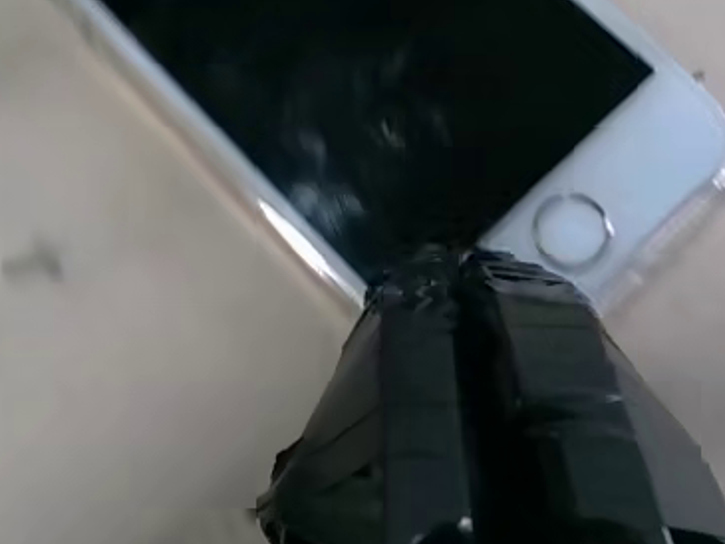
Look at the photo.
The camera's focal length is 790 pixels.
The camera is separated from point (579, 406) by 6.4 centimetres.
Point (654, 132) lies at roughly 10.8 centimetres from the camera.
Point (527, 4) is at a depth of 11.2 centimetres.
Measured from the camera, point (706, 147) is 10.8 centimetres away.
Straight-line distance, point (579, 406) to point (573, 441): 0.4 centimetres.
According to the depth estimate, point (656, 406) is 6.9 centimetres from the camera.
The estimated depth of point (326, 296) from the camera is 10.7 centimetres.
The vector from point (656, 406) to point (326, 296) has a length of 5.0 centimetres.
